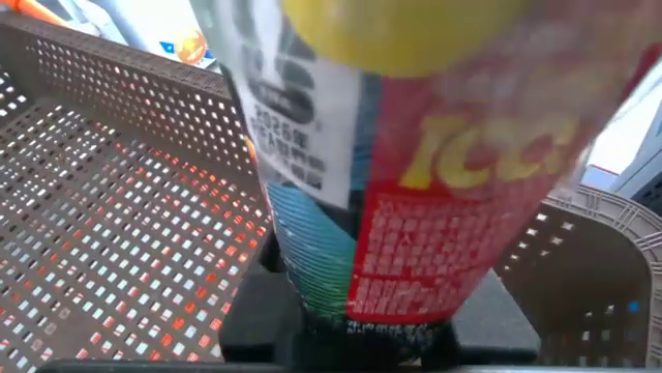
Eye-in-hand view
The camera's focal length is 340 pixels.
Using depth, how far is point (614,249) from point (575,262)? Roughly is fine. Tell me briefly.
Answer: The distance is about 2 cm.
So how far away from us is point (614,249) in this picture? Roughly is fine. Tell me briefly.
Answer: The depth is 16 cm.
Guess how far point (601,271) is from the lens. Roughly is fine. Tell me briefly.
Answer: Around 17 cm.
